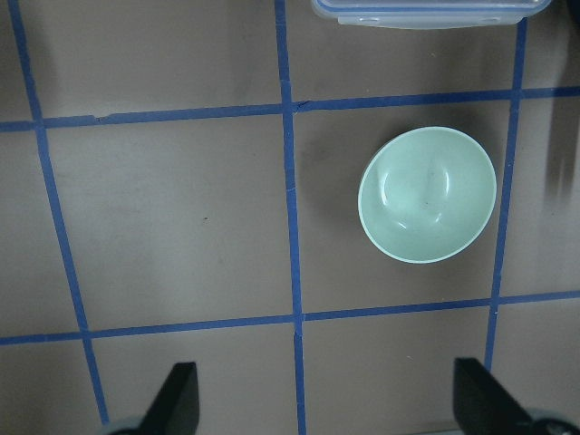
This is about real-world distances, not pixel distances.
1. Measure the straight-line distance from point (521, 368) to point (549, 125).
0.305m
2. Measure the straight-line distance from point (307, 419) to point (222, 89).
0.414m
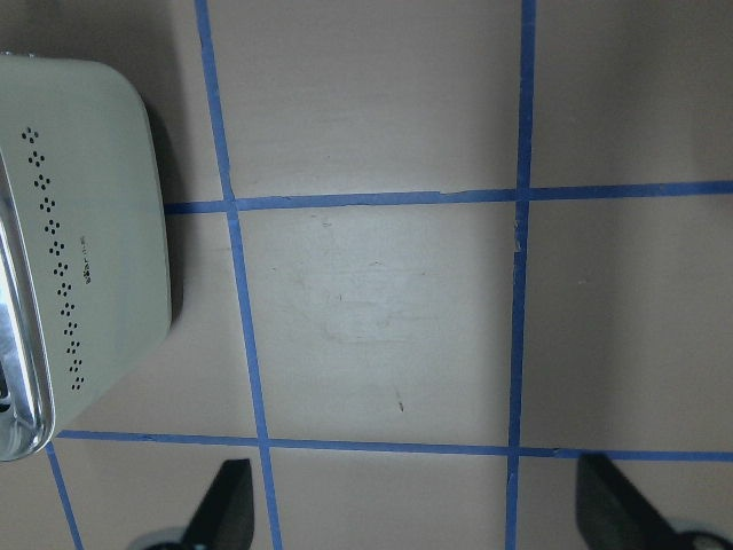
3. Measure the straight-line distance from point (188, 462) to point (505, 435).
0.320m
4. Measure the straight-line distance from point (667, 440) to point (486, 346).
0.181m
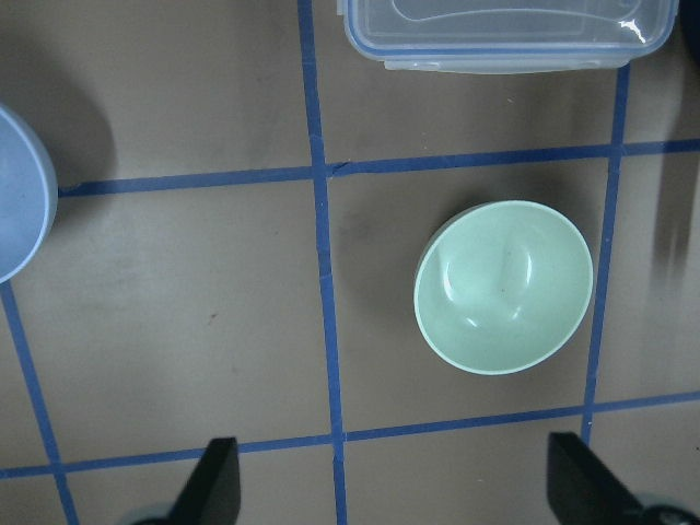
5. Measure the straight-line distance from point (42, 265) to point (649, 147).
0.483m
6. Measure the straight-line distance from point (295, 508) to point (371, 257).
0.255m
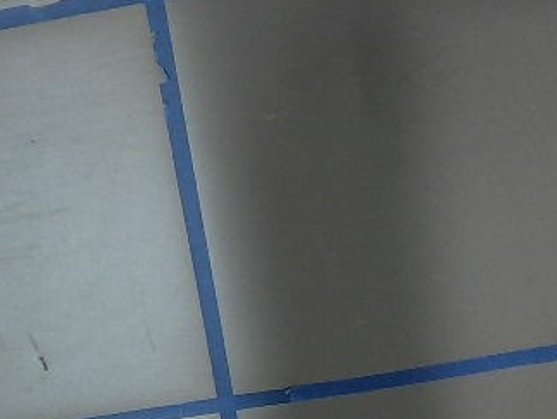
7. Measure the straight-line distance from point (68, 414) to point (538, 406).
0.279m
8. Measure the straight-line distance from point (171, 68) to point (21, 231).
0.123m
